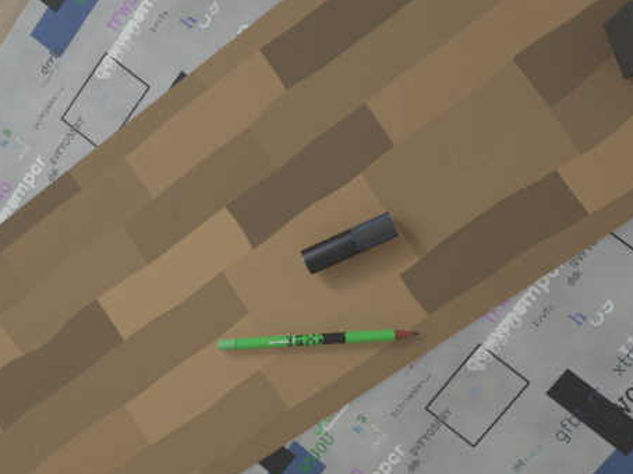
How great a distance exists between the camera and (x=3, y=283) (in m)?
0.45

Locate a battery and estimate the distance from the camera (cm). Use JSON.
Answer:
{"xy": [349, 243], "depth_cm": 39.5}

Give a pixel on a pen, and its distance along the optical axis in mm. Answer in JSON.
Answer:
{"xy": [313, 339], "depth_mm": 410}

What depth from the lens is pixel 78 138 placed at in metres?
0.44

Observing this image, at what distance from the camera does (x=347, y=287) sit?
0.41 m

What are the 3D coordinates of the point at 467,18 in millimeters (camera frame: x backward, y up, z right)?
(-402, 144, 100)

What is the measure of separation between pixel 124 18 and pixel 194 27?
0.05 meters

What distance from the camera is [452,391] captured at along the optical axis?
1.335ft

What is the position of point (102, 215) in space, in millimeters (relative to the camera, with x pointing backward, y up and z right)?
(-435, 15, -158)

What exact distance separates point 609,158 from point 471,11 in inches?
5.19

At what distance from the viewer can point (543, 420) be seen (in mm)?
400

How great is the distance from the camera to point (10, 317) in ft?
1.46

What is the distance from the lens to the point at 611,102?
391 millimetres

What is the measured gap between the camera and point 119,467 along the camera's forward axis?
1.433 ft
